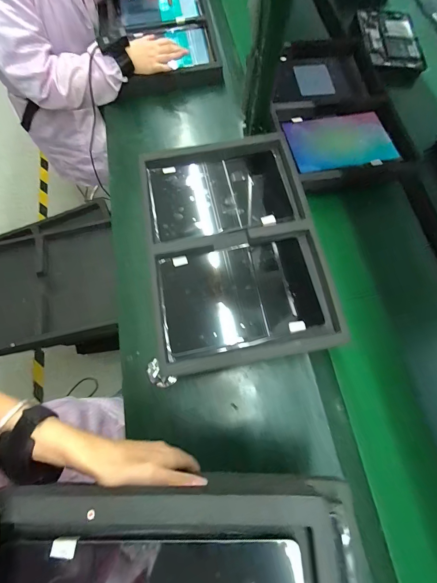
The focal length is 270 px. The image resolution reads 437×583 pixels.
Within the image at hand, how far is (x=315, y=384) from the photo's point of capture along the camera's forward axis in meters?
0.50

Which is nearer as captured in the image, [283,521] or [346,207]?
[283,521]

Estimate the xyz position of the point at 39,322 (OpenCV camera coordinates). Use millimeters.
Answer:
(-458, 80, 700)

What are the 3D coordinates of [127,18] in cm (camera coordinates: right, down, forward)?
(-27.9, -83.9, 84.2)

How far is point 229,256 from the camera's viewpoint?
49.0cm

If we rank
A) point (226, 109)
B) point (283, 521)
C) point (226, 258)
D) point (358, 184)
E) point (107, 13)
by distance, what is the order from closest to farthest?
1. point (283, 521)
2. point (226, 258)
3. point (358, 184)
4. point (226, 109)
5. point (107, 13)

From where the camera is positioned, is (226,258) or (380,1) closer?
(226,258)

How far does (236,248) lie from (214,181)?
0.15 metres

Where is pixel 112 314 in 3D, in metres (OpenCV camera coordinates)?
(-0.245, 0.054, 0.633)

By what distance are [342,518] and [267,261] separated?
1.153ft

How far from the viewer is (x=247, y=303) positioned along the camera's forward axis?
0.47 m

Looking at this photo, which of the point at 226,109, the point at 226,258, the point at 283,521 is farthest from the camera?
the point at 226,109

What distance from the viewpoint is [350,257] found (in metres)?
0.69

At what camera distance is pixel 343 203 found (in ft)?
2.11

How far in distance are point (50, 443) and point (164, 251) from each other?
31.5 cm

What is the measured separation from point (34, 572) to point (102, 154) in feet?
3.33

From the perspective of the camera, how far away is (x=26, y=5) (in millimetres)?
603

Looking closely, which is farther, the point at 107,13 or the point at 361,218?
the point at 107,13

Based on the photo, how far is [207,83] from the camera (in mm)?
748

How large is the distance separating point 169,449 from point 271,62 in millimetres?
684

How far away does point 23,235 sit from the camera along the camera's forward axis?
2.518 ft

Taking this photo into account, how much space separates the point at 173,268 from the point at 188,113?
1.719 feet

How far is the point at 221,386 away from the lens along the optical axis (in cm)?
50.7
